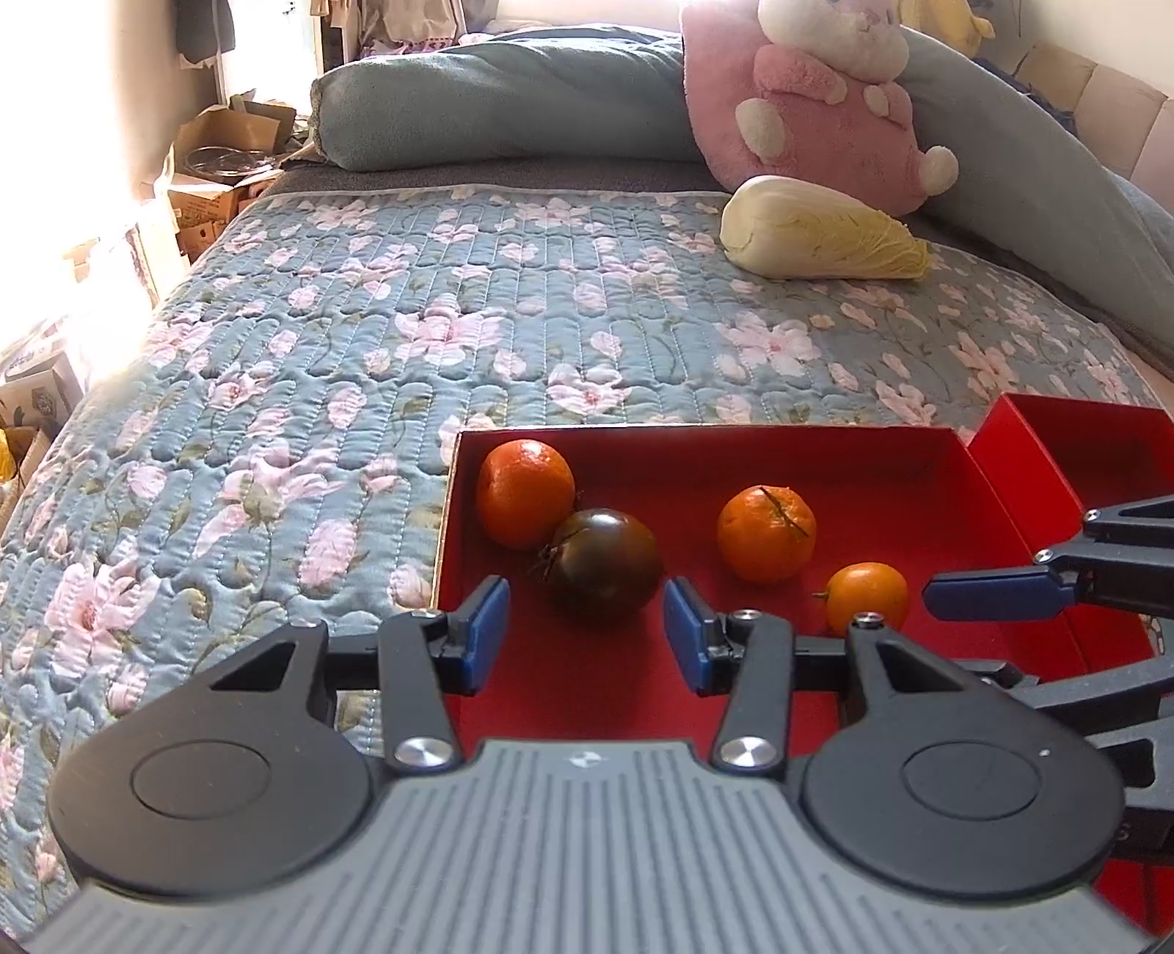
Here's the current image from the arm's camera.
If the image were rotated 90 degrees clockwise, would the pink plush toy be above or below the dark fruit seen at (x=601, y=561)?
below
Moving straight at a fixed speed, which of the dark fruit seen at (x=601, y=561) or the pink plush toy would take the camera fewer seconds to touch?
the dark fruit
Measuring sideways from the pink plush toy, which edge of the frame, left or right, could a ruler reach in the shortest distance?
right
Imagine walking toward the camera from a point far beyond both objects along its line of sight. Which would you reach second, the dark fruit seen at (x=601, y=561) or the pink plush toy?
the dark fruit
